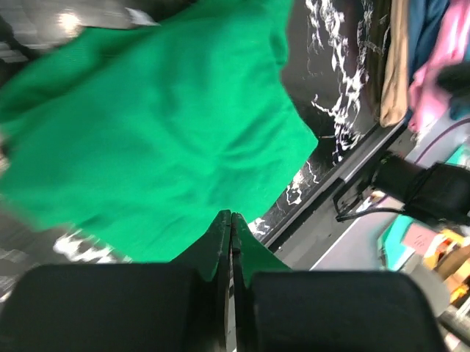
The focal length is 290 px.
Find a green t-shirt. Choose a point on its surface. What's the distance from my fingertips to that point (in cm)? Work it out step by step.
Where the fingertips would meet: pixel (232, 215), depth ≈ 14.9 cm
Green t-shirt: pixel (161, 132), depth ≈ 17.7 cm
Forward = object depth - fingertip depth = 17.7 - 14.9 = 2.8 cm
Right of the fingertips ≈ -4.4 cm
Down from the fingertips ≈ -4.8 cm
Total distance = √(forward² + right² + down²) = √(2.8² + (-4.4)² + (-4.8)²) = 7.1 cm
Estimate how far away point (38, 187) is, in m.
0.153
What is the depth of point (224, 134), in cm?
21.3
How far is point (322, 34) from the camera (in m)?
0.275
